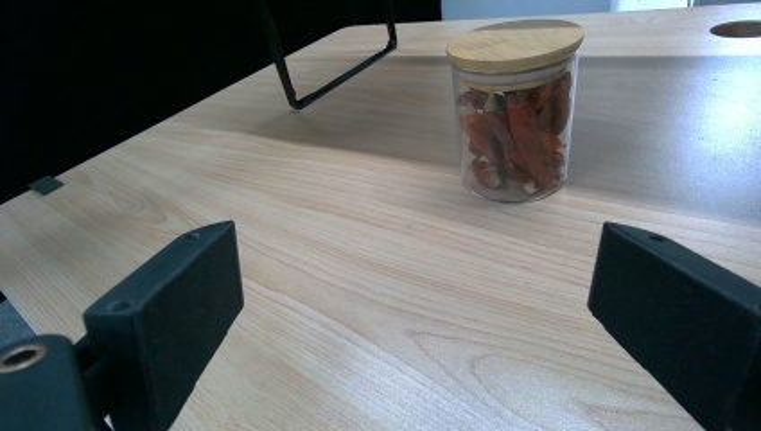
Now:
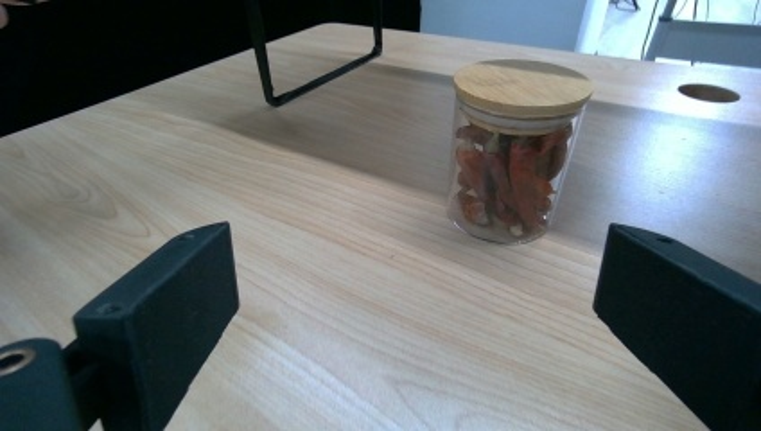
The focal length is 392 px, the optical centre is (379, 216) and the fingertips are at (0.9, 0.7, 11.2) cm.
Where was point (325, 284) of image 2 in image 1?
[348, 256]
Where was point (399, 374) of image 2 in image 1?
[417, 326]
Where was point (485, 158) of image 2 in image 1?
[486, 120]
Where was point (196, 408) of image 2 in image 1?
[237, 368]
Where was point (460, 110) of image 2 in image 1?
[457, 77]
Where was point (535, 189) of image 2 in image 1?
[542, 144]
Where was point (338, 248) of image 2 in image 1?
[359, 224]
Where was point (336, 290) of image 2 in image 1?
[358, 260]
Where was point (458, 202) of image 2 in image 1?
[472, 169]
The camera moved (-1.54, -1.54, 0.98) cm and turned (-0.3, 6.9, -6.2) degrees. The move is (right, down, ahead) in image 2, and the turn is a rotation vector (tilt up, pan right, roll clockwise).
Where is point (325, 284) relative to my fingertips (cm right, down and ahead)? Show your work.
In image 1: (348, 256)
Lens distortion: small
Without the rotation = (348, 256) rotated by (0.3, -6.9, 6.2) degrees = (296, 248)
Parallax in y = 248 − 284 = -36 px
Pixels from centre = 248 − 216 = 32 px
Depth = (focal length × move down − pixels from centre × move ahead) ÷ parallax = (392 × (-1.54) − 32 × 0.98) ÷ (-36) = (-603.68 − 31.36) ÷ (-36) = -635.04 ÷ (-36) = 17.6 cm
Right of the camera = (x − centre x) × depth ÷ focal length = (325 − 379) × 17.6 ÷ 392 = -2.4 cm
Down from the camera = (y − centre y) × depth ÷ focal length = (284 − 216) × 17.6 ÷ 392 = 3.1 cm
Offset = (right, down, depth) − fingertips = (-2.4, 3.1, 17.6) − (0.9, 0.7, 11.2) = (-3.3, 2.4, 6.4) cm
Between the fingers? no
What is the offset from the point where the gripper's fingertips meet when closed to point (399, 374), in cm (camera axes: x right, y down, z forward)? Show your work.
In image 1: (417, 326)
Lens distortion: small
Without the rotation = (417, 326) rotated by (0.3, -6.9, 6.2) degrees = (358, 324)
Parallax in y = 324 − 374 = -50 px
Pixels from centre = 324 − 216 = 108 px
Depth = (focal length × move down − pixels from centre × move ahead) ÷ parallax = (392 × (-1.54) − 108 × 0.98) ÷ (-50) = (-603.68 − 105.84) ÷ (-50) = -709.52 ÷ (-50) = 14.2 cm
Right of the camera = (x − centre x) × depth ÷ focal length = (399 − 379) × 14.2 ÷ 392 = 0.7 cm
Down from the camera = (y − centre y) × depth ÷ focal length = (374 − 216) × 14.2 ÷ 392 = 5.7 cm
Offset = (right, down, depth) − fingertips = (0.7, 5.7, 14.2) − (0.9, 0.7, 11.2) = (-0.2, 5.0, 3.0) cm
Between the fingers? no
